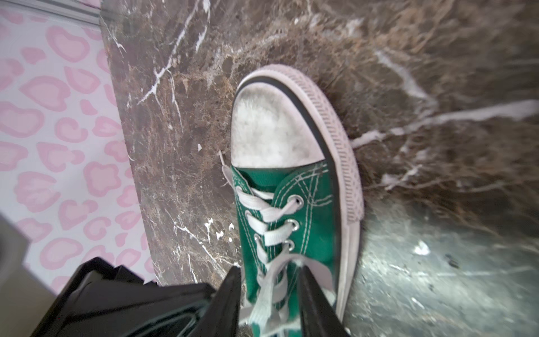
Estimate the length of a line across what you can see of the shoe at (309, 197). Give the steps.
Actual size ≈ 8.7 cm
Edge pixels: (236, 206), (361, 191)
Apparent size = √((361 − 236)² + (206 − 191)²) = 126 px
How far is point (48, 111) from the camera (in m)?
0.44
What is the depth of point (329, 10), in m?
0.11
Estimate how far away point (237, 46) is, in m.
0.17
